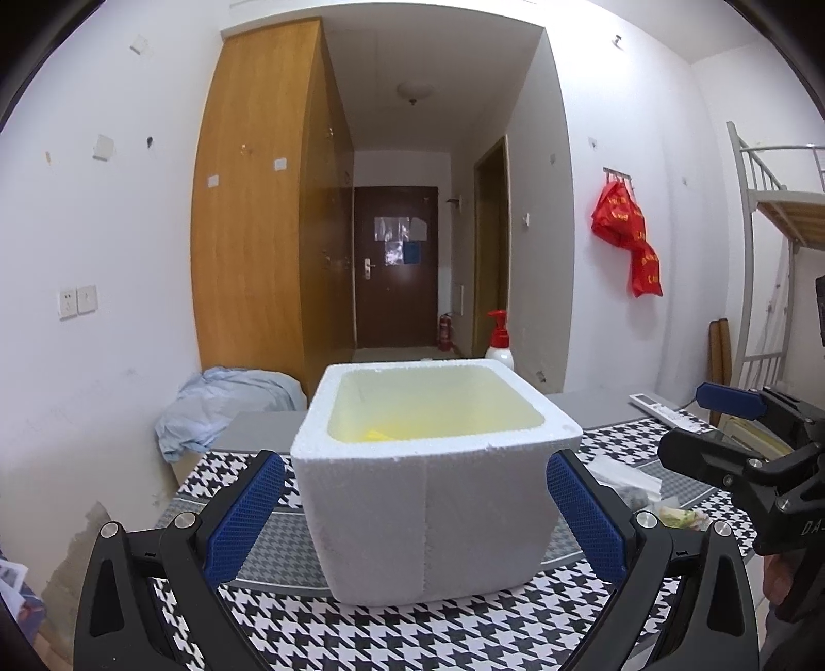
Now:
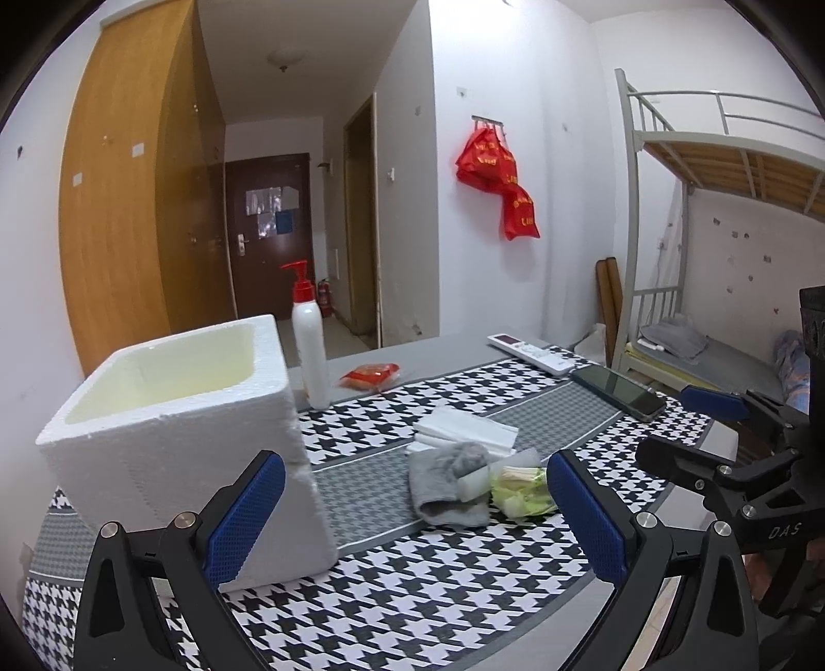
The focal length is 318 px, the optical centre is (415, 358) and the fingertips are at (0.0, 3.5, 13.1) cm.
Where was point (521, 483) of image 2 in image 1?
[673, 521]
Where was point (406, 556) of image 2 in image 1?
[585, 574]
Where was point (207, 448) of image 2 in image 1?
[512, 476]
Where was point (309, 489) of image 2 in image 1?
[555, 512]
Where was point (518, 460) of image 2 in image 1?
[667, 504]
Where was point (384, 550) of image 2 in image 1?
[568, 569]
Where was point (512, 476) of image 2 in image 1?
[669, 515]
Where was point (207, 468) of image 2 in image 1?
[507, 494]
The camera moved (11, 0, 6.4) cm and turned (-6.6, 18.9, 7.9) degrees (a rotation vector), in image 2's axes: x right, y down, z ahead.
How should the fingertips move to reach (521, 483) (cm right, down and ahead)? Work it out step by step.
Match in image 1: (673, 521)
Lens distortion: too large to triangulate
Estimated depth ~ 23.7 cm
Right of the camera ~ 8.7 cm
Down from the camera ~ 10.2 cm
Offset = (right, down, depth) - fingertips = (8.7, 10.2, 23.7) - (0.0, 3.5, 13.1) = (8.7, 6.7, 10.6) cm
Would closing now pinch that exact spot? no
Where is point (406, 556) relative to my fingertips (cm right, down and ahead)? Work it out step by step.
Match in image 1: (585, 574)
Lens distortion: too large to triangulate
Estimated depth ~ 21.7 cm
Right of the camera ~ -0.7 cm
Down from the camera ~ 15.6 cm
Offset = (right, down, depth) - fingertips = (-0.7, 15.6, 21.7) - (0.0, 3.5, 13.1) = (-0.7, 12.1, 8.6) cm
Would closing now pinch that exact spot? no
